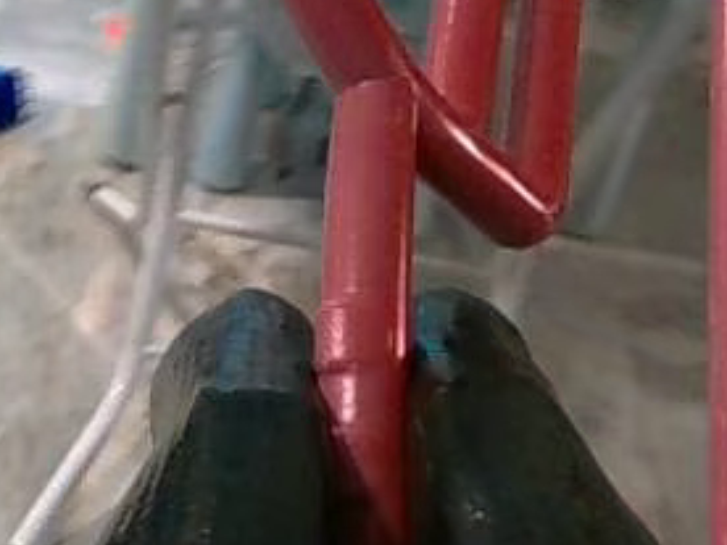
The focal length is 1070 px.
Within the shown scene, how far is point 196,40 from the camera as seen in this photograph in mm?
924

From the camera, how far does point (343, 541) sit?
2.83 inches

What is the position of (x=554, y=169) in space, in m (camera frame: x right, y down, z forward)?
(0.019, -0.011, 0.112)

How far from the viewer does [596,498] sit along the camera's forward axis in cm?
6.7

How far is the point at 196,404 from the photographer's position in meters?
0.073

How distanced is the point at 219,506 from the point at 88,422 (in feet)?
3.118

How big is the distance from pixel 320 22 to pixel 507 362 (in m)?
0.033

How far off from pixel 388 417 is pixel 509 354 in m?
0.011

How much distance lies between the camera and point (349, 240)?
85mm

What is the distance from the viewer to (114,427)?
3.218 feet

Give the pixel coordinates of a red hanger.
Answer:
[370,214]

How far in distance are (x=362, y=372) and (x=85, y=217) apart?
129.9 cm

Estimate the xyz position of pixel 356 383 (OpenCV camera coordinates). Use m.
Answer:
(-0.001, 0.008, 0.078)

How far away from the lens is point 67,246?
4.183ft

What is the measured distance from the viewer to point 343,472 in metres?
0.075
